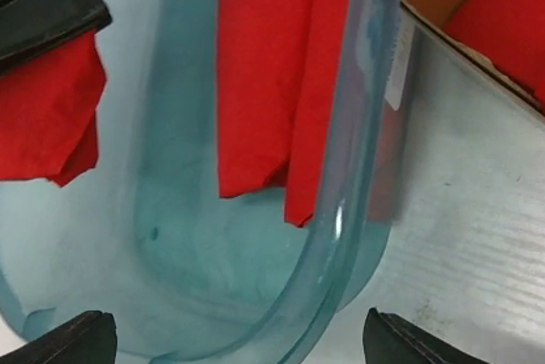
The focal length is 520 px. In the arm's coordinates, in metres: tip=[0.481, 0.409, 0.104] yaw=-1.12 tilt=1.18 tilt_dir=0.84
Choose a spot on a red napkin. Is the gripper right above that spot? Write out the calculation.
Red napkin: at (524, 8)
Spot straight below the gripper: (265, 317)
Offset right in the image: about 0.069 m
Offset up in the image: about 0.106 m
Image right, in the arm's axes = (cos(yaw), sin(yaw)) = (cos(-1.12), sin(-1.12)) = (0.436, -0.900)
Image up, in the arm's axes = (-sin(yaw), cos(yaw)) = (0.900, 0.436)
Move = offset right * image right + offset up * image up = 0.069 * (0.436, -0.900) + 0.106 * (0.900, 0.436) = (0.125, -0.016) m
Target = tip + move = (0.481, 0.409) + (0.125, -0.016) = (0.606, 0.393) m
Length of the move = sqrt(0.125^2 + (-0.016)^2) = 0.126 m
Lined up (within 0.02 m)? 0.126 >= 0.02, so no
